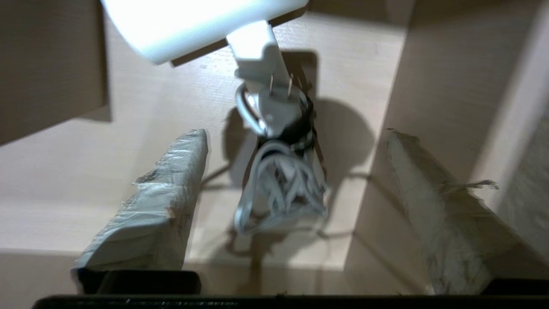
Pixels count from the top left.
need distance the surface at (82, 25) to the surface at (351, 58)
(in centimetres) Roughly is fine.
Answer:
19 cm
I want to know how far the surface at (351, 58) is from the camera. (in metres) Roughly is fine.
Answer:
0.22 m
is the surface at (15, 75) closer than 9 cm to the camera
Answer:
No
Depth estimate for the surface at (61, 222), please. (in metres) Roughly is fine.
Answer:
0.24 m
